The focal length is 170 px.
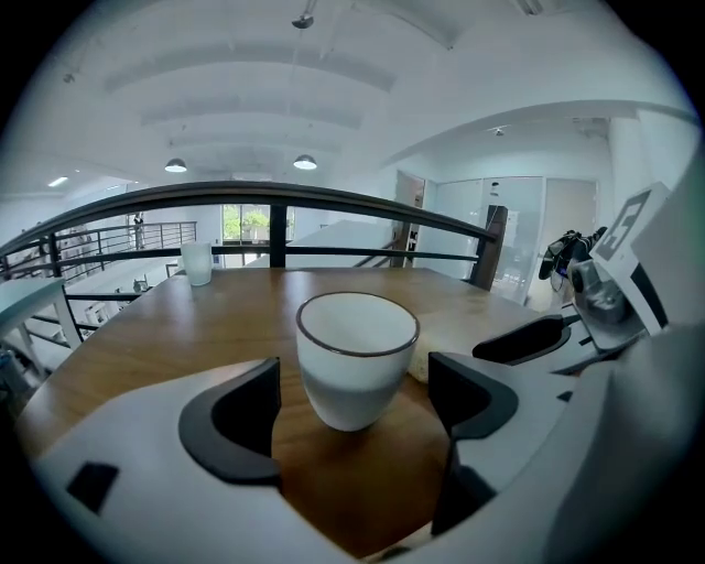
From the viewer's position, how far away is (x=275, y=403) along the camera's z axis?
3.29 inches

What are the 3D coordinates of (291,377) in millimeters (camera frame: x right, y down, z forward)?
(-65, 99, 149)

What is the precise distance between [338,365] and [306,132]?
5170 millimetres

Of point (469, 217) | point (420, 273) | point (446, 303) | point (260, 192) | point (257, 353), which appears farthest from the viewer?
point (469, 217)

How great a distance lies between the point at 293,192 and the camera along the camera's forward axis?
1.759ft

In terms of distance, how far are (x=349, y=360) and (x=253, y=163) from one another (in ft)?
20.454

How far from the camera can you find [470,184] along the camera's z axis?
309.4cm

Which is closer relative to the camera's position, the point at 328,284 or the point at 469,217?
the point at 328,284

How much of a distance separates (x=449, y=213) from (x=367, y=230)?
269.2 centimetres

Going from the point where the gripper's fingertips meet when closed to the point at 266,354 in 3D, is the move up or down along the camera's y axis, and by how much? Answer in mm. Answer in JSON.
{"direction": "down", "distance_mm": 34}

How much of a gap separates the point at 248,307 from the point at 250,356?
0.132 metres

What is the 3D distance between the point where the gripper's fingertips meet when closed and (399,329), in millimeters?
29

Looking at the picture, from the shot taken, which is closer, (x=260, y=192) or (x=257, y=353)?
(x=257, y=353)

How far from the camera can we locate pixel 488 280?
4.472 ft

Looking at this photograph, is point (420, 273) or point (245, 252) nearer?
point (245, 252)

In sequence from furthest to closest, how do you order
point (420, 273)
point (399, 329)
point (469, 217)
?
point (469, 217) > point (420, 273) > point (399, 329)

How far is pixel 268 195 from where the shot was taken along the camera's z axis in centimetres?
50.7

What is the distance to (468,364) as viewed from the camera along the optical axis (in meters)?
0.068

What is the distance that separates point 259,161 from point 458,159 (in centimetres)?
550.3

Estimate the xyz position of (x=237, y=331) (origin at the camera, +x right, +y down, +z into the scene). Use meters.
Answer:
(-0.169, 0.073, 0.204)

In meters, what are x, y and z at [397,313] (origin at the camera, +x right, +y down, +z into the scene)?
(0.031, 0.025, 0.119)

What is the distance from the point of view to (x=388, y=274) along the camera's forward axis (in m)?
0.608

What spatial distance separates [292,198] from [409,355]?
62.6cm

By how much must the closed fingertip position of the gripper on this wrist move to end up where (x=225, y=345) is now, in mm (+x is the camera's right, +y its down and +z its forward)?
(-174, 30, 63)

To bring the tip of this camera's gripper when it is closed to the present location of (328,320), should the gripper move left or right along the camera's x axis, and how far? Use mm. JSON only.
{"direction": "left", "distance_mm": 28}

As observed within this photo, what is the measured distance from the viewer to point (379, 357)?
7.2cm

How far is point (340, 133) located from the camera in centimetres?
348.4
